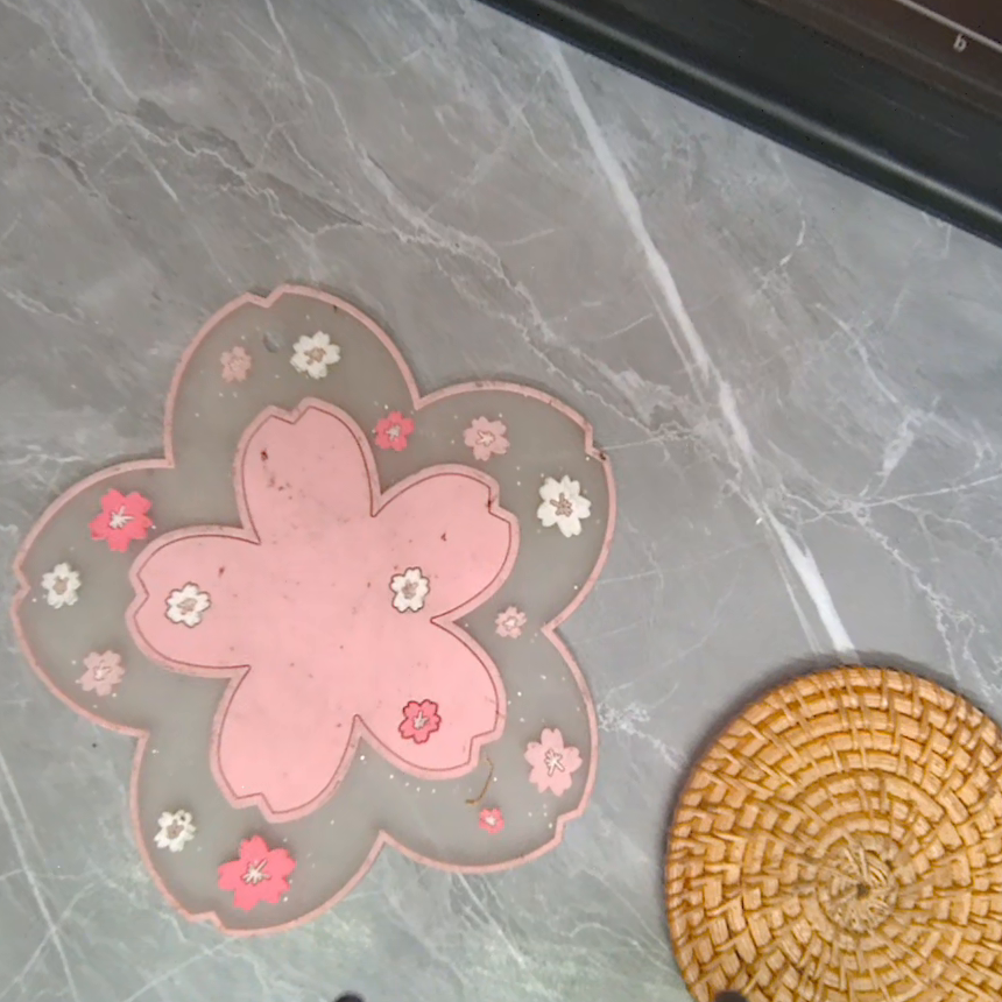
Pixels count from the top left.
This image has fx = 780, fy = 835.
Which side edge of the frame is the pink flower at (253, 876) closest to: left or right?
left
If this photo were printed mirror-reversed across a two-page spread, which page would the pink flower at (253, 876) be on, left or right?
right
